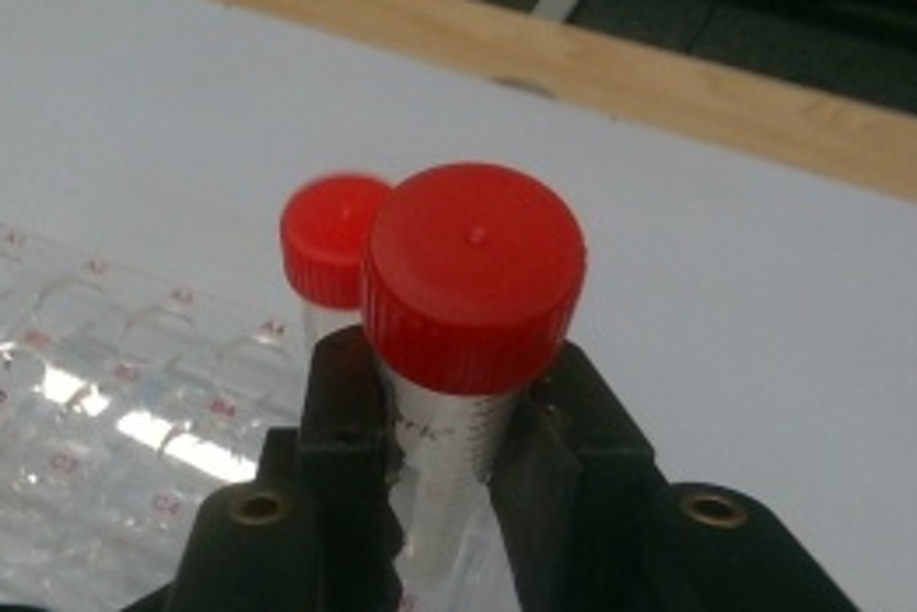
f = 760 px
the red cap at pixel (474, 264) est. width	0.02 meters
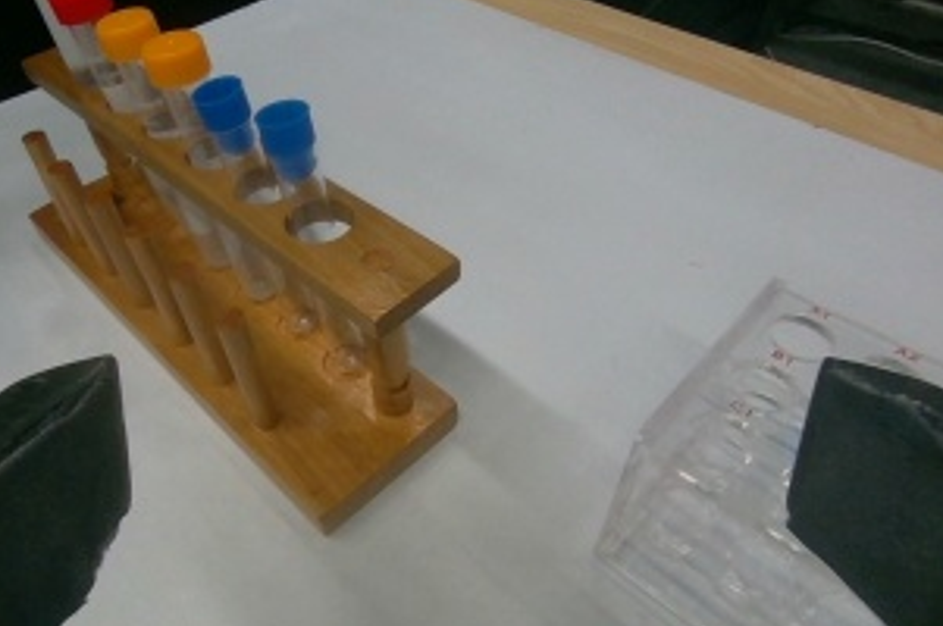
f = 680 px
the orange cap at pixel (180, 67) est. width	0.02 meters
